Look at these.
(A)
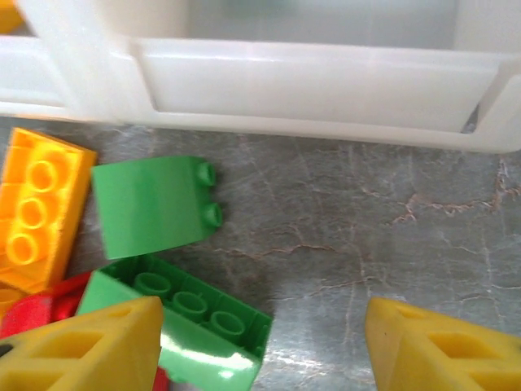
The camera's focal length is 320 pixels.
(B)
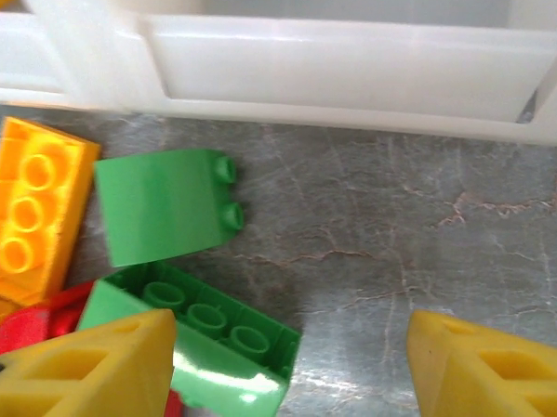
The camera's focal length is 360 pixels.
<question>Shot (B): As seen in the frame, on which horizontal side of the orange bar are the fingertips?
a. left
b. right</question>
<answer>b.</answer>
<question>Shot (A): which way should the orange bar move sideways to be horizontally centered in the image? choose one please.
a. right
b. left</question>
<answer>a.</answer>
